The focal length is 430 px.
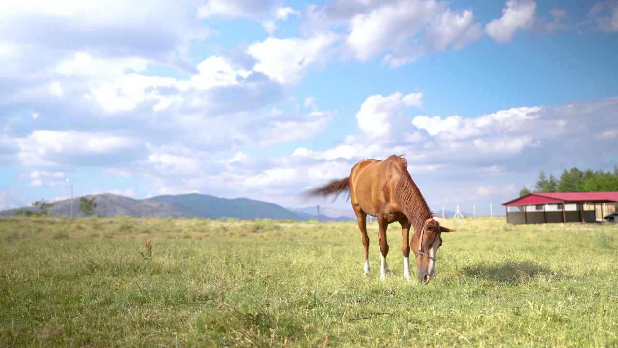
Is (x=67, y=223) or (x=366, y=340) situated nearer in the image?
(x=366, y=340)

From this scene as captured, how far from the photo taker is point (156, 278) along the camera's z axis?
7.75 metres

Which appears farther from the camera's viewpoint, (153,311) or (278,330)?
(153,311)

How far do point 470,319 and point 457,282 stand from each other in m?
2.58

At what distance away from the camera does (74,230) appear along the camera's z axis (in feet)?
77.2

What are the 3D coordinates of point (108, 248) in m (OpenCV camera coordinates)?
(-5.00, 1.85, 10.84)

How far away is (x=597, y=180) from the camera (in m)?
63.8

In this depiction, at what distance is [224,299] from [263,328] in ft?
4.05

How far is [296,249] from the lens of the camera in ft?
39.8

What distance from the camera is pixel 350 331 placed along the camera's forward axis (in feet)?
13.8

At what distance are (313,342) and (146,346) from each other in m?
1.54

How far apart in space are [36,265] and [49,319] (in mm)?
4130

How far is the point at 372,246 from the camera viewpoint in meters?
14.9

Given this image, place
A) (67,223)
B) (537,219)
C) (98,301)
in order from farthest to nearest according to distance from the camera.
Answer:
(537,219)
(67,223)
(98,301)

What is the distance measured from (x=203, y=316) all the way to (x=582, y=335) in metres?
3.60

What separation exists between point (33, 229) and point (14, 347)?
2224 cm

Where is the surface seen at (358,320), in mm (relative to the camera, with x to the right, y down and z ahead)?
(521, 1542, 4574)

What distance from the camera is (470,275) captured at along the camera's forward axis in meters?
7.96

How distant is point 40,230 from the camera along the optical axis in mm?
23359

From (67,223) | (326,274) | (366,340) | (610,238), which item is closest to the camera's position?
(366,340)

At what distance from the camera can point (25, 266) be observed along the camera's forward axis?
28.4 ft

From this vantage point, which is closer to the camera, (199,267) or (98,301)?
(98,301)

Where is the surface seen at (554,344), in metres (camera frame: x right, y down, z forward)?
(2.11, 1.47, 3.74)
